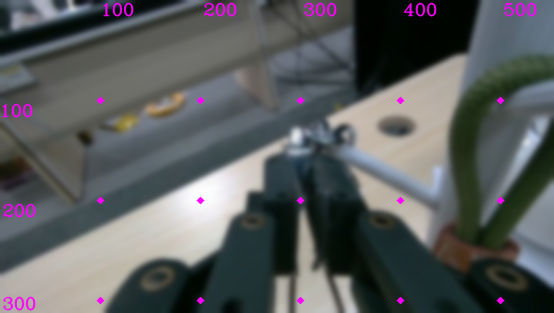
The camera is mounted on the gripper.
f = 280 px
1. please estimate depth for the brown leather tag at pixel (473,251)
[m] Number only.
0.09
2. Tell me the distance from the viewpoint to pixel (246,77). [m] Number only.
1.97
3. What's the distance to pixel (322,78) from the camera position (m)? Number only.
2.04
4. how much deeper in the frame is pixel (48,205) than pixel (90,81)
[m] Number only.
0.23
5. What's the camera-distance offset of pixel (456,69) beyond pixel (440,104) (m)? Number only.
0.07
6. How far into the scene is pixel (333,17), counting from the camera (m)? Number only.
1.70
